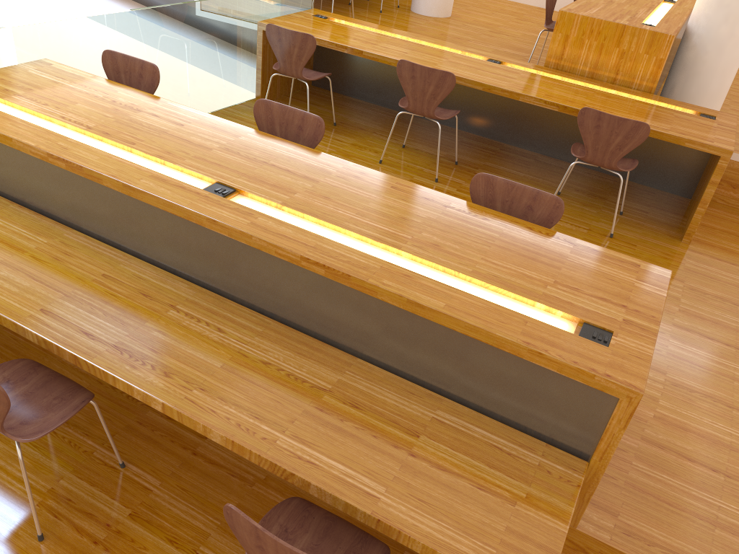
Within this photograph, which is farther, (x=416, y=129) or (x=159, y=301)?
(x=416, y=129)

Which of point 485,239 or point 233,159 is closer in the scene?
point 485,239

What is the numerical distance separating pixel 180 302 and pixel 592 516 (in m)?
1.59

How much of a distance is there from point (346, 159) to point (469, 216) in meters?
1.94

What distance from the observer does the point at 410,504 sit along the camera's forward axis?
5.62 ft

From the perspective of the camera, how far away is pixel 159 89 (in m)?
4.12

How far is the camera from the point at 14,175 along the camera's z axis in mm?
2667

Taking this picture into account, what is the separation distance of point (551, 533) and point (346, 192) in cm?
141

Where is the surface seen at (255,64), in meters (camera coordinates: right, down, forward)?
(-0.86, -1.60, 4.82)

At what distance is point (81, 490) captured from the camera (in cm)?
231

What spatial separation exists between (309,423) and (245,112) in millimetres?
3324

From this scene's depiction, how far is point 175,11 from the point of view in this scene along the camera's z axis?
3.99 metres

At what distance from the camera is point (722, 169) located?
357cm

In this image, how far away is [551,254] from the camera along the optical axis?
2.29 metres

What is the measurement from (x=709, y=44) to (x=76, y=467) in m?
4.56

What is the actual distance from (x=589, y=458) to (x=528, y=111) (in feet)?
10.8

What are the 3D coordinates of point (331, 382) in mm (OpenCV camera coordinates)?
(-122, 341, 2062)

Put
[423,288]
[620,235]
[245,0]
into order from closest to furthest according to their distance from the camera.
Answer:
[423,288]
[620,235]
[245,0]

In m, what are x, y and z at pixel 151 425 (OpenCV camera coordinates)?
(-0.88, 0.60, 2.59)

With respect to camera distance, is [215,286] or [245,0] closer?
[215,286]

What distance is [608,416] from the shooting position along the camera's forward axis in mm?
1830

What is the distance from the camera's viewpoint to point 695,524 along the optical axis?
7.01ft

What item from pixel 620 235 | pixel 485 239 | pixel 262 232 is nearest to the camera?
pixel 262 232
